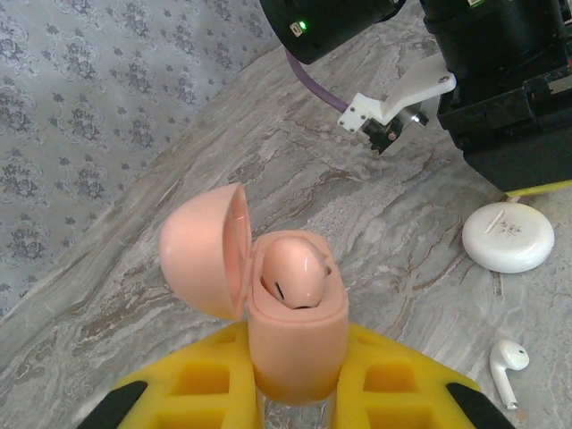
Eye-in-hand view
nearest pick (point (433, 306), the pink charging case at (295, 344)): pink charging case at (295, 344)
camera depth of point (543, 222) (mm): 208
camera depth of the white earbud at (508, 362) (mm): 179
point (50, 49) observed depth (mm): 466
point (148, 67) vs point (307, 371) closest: point (307, 371)
